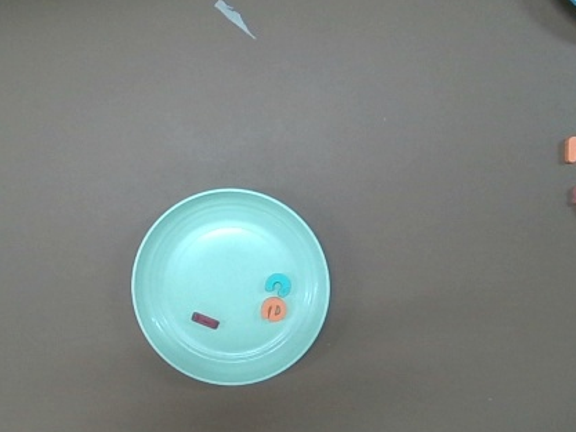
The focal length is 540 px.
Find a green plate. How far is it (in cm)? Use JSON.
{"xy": [209, 256], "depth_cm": 55.3}
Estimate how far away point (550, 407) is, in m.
0.552
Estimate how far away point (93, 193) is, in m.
0.560
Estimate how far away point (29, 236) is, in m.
0.565
